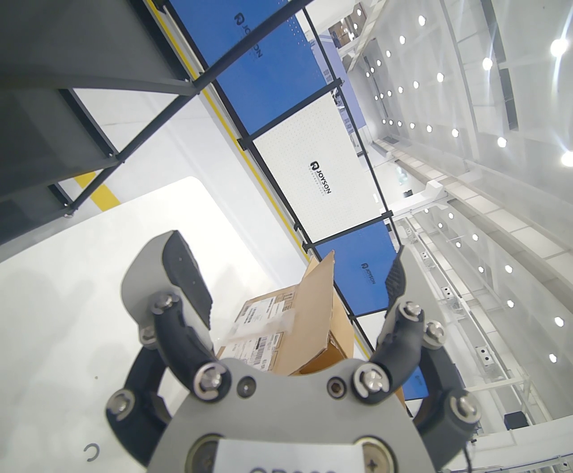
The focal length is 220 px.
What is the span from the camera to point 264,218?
89.98 inches

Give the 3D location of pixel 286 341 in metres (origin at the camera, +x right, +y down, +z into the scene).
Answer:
(-0.008, 0.173, 0.352)

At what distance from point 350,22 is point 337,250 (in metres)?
5.359

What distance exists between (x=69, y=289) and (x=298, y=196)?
8.253ft

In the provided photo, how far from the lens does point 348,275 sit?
3203mm

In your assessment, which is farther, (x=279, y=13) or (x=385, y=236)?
(x=385, y=236)

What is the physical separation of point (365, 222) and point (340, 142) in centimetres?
103.4

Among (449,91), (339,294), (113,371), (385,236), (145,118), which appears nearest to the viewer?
(113,371)

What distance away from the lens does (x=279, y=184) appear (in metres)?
2.626

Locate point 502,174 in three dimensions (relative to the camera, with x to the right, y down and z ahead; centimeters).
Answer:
(422.3, -124.2, 400.1)

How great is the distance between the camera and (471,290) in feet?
17.634

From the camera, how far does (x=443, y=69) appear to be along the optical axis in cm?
399.9

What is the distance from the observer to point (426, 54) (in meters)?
4.168

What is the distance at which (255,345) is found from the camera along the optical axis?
0.390 meters

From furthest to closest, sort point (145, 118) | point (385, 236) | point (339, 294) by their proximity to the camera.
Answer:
point (339, 294) → point (385, 236) → point (145, 118)

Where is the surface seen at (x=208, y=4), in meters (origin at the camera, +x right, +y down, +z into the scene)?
(-0.766, -2.134, 1.796)

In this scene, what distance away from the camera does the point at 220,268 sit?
1.695 feet

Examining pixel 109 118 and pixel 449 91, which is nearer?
pixel 109 118

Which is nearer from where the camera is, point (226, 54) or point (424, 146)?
point (226, 54)

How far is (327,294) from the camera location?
0.351 m

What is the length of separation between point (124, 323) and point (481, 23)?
5.532 metres

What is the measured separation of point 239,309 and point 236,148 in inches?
84.70

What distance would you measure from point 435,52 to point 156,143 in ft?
18.095
